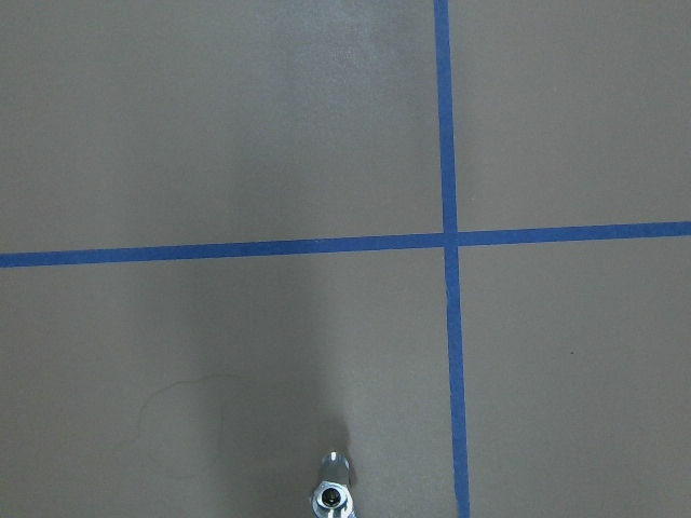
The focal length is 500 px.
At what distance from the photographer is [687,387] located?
35.1cm

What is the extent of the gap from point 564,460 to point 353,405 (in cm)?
15.4

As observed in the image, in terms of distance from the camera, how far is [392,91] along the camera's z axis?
0.354 meters

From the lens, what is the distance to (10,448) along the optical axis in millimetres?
358

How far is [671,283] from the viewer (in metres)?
0.351

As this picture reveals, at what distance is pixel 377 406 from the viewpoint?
35.4 centimetres

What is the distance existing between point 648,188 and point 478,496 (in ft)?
0.818

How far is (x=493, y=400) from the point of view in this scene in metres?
0.353

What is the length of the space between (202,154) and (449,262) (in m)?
0.192

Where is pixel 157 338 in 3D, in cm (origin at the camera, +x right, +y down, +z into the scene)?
(-13.5, 5.8, 35.7)

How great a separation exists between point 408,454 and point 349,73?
0.274 metres

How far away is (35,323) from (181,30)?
0.772 feet

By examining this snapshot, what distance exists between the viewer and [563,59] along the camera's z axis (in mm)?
352

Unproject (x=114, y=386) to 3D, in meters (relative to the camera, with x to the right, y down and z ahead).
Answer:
(-0.166, 0.093, 0.357)

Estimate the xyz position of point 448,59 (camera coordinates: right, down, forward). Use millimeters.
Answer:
(73, -140, 353)

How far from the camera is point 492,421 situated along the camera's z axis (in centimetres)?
35.3

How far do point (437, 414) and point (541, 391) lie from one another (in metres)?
0.075

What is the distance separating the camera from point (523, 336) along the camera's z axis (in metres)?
0.353
